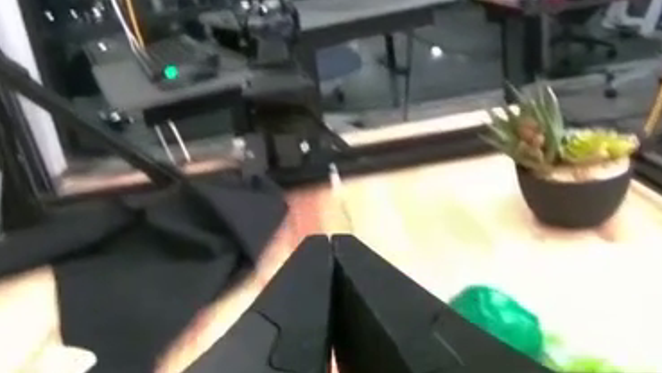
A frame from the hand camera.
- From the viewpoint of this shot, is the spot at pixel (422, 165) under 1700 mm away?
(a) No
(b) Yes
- (b)
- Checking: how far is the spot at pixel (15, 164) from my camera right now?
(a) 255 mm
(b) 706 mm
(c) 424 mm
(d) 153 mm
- (b)
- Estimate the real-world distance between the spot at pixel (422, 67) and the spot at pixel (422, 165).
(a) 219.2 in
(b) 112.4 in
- (b)
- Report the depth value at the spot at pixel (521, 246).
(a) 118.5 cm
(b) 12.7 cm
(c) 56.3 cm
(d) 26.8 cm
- (c)
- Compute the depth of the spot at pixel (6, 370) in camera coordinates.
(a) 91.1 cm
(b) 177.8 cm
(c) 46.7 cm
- (c)
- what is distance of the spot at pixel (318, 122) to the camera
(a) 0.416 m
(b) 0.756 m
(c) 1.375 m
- (b)
